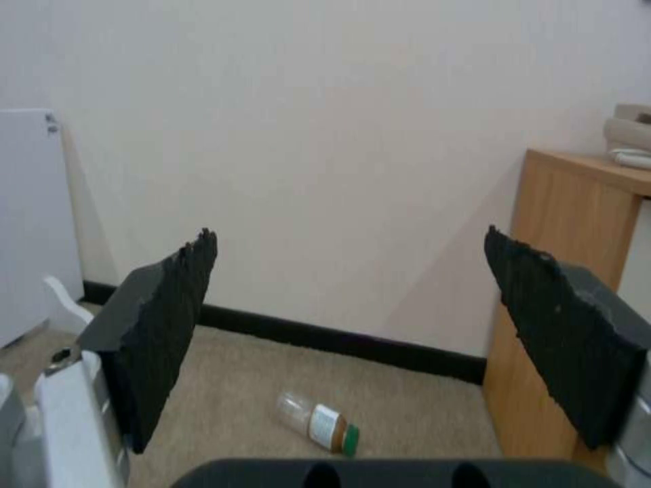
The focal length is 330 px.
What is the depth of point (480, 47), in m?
0.63
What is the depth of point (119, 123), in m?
0.80
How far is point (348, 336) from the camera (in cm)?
84.2
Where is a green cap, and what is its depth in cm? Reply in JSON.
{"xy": [351, 438], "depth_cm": 61.3}
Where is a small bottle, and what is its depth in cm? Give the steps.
Position in the image: (312, 421)
Endpoints: (278, 398), (357, 445)
Apparent size = sqrt((357 - 278)**2 + (445 - 398)**2) = 92 px
Physical size ~ 18.2 cm
Distance from the camera = focal length * physical size / apparent size = 330 * 18.2 / 92 = 65.3 cm
